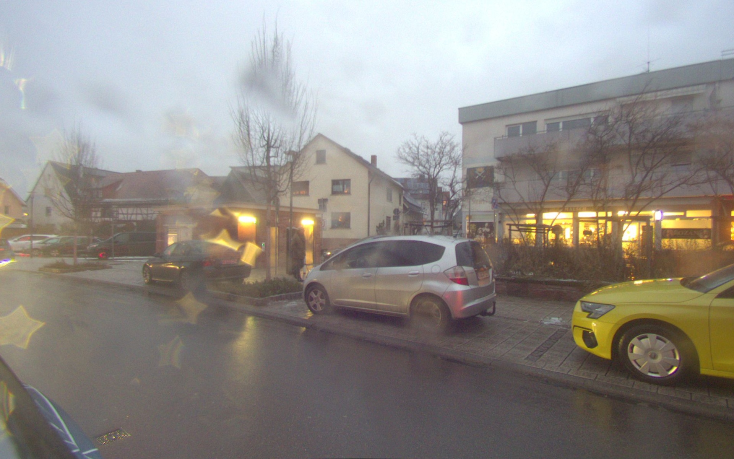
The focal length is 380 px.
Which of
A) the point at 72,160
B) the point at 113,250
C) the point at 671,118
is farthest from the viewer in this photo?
the point at 113,250

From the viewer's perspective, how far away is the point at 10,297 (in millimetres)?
9803

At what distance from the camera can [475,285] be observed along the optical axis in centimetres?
585

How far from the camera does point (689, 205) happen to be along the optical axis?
778 inches

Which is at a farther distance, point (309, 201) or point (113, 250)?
point (309, 201)

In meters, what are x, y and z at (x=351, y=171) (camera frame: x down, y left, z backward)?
(-4.49, 0.83, -30.95)

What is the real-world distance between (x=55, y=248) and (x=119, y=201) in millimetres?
25060

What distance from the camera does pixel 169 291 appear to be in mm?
11163

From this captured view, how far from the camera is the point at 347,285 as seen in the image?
272 inches

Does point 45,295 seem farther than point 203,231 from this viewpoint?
No

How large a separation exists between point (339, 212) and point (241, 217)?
13.6m

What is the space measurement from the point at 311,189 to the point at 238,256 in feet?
71.5

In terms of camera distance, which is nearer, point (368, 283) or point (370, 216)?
point (368, 283)

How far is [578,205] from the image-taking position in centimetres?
2175

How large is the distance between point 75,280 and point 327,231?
18.7 metres

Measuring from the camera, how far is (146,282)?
12529 millimetres

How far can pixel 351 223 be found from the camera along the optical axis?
3080 centimetres

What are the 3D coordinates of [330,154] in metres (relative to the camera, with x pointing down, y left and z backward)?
(-5.93, 2.56, -31.71)

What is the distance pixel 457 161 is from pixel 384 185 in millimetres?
22203

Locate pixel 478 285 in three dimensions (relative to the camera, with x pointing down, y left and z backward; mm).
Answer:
(855, -1798, -5861)

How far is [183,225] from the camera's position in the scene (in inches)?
761

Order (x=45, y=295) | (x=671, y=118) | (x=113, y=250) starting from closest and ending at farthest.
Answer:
(x=671, y=118) < (x=45, y=295) < (x=113, y=250)

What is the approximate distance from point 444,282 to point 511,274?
4.29 meters
